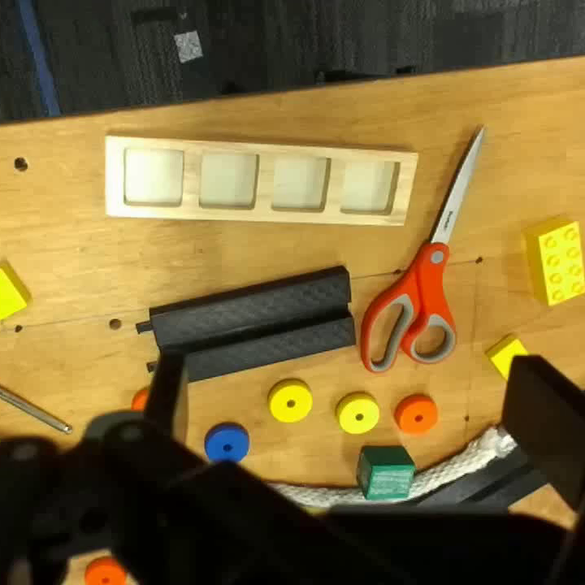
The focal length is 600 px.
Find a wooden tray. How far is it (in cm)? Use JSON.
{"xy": [259, 216], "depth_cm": 41.7}
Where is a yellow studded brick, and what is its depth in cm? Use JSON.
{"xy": [560, 261], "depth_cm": 46.3}
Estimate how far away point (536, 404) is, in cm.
14.5
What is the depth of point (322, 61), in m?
1.263
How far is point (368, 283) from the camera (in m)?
0.467
